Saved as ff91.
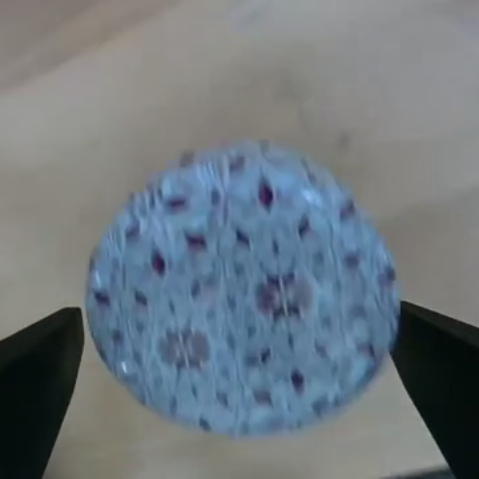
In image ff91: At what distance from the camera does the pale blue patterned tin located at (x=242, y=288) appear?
approx. 3.5 inches
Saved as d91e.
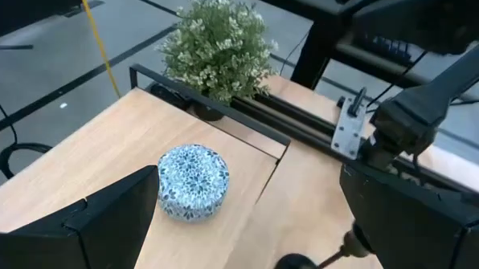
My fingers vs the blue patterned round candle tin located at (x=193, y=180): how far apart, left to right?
1.4 inches left
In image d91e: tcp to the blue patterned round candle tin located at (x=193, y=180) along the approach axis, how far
approx. 3.3 inches
